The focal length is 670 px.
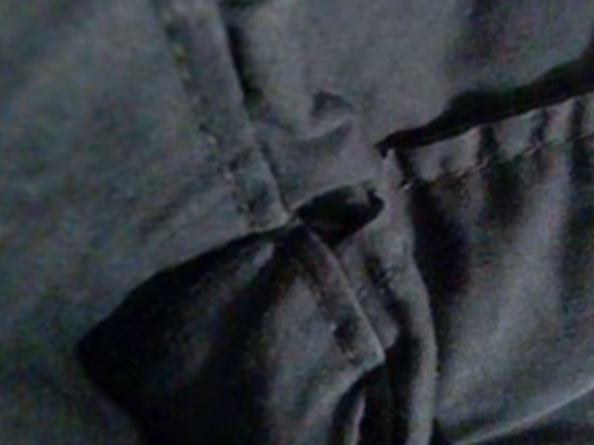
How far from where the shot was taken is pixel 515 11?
0.375 ft

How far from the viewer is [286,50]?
0.10 meters

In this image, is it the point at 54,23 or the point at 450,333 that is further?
the point at 450,333

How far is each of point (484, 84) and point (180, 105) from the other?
55 mm

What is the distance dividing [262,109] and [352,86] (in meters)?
0.02

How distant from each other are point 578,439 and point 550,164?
6.1 centimetres

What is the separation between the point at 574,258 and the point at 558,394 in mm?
27

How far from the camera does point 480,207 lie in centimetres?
11.5

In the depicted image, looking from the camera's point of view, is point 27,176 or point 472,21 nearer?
point 27,176

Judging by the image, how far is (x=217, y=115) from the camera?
3.69 inches

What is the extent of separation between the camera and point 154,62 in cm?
8.9

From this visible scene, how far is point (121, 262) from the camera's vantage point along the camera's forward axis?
9.2 cm

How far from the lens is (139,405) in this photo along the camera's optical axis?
0.09 metres

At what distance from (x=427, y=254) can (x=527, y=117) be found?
0.03 m

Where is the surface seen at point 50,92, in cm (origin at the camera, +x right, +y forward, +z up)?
(-3.0, 8.5, 1.6)

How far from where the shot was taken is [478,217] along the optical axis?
0.12 metres

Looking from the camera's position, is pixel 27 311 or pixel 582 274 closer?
pixel 27 311

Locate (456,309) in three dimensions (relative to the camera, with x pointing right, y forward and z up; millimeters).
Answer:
(28, 113, -15)

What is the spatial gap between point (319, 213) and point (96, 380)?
3.8 cm

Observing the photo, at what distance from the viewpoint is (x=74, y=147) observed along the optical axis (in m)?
0.09

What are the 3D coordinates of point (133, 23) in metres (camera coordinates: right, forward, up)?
(-0.021, 0.086, 0.026)
